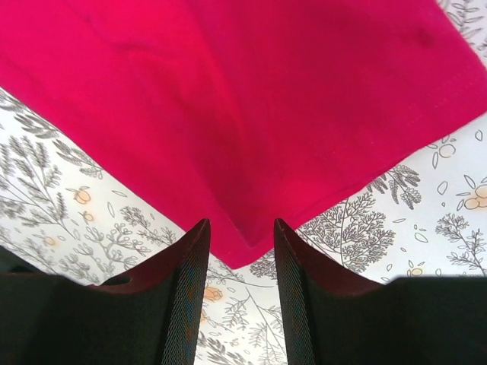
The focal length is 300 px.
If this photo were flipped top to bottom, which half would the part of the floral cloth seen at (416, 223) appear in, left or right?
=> right
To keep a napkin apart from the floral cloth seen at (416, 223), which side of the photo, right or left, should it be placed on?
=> left
